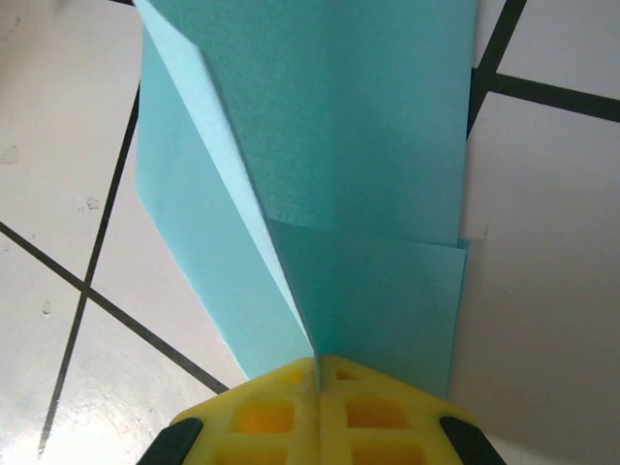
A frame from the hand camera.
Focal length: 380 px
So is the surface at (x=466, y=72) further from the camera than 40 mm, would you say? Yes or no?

Yes.

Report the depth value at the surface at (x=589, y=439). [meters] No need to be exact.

Around 0.07 m.

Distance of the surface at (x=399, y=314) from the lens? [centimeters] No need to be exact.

Around 9 cm.

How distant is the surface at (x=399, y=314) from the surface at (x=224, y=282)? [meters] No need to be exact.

Around 0.05 m.

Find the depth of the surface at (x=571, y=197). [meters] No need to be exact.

Around 0.08 m.

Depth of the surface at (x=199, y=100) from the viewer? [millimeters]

Around 111 mm.

